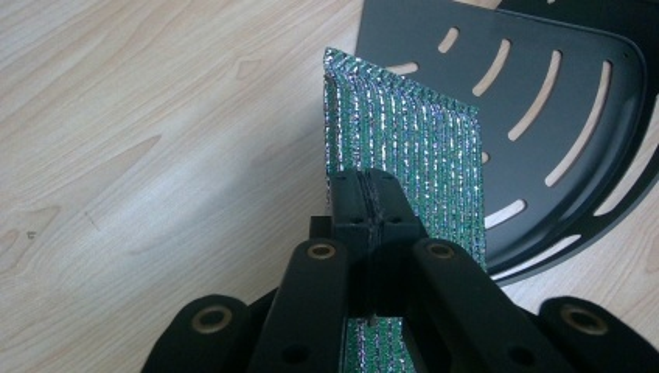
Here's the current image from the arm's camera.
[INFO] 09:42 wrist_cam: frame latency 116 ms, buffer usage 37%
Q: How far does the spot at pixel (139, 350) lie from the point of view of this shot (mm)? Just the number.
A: 191
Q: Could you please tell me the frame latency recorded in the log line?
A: The recorded frame latency is 116 ms.
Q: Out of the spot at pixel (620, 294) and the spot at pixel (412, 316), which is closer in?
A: spot at pixel (412, 316)
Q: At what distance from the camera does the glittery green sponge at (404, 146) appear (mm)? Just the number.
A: 146
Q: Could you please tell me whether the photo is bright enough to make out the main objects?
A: Yes, the lighting is bright enough to make out the main objects clearly.
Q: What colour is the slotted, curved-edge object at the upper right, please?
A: It is a dark grey or black colour.
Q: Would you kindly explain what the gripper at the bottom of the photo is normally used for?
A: It is normally used for grasping and holding objects.
